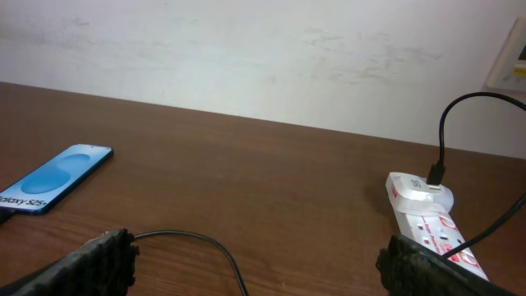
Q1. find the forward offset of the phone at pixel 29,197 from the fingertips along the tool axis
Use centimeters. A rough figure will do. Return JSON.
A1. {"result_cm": 20}

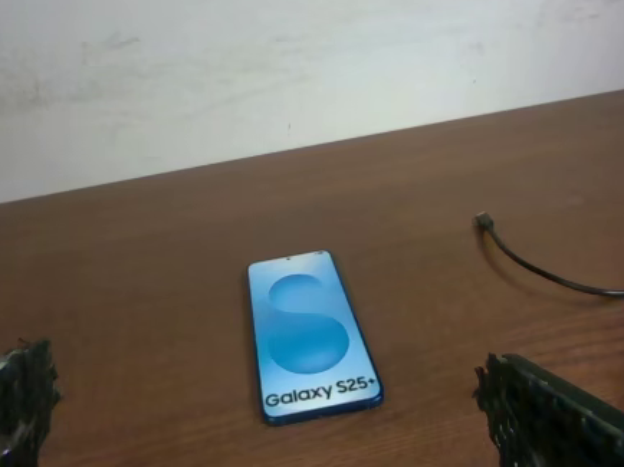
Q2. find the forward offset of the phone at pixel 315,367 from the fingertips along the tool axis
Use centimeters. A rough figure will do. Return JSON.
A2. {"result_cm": 16}

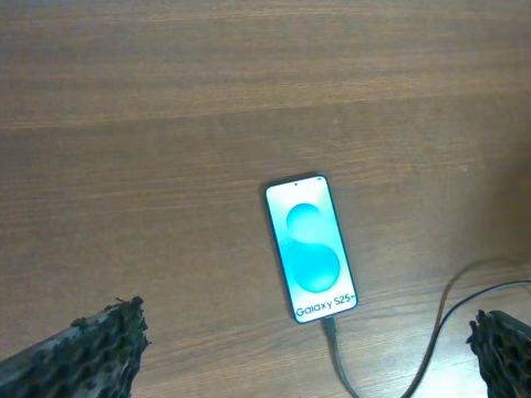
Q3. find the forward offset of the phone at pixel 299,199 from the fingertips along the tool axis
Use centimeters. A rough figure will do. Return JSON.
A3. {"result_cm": 30}

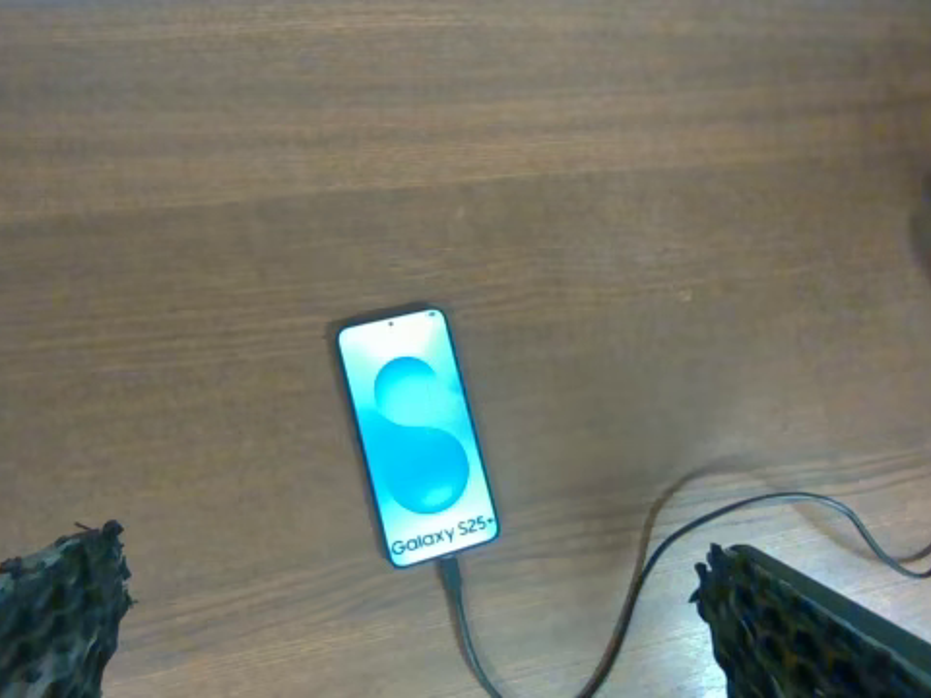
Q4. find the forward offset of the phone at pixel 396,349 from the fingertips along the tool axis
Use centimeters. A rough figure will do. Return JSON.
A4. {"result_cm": 30}

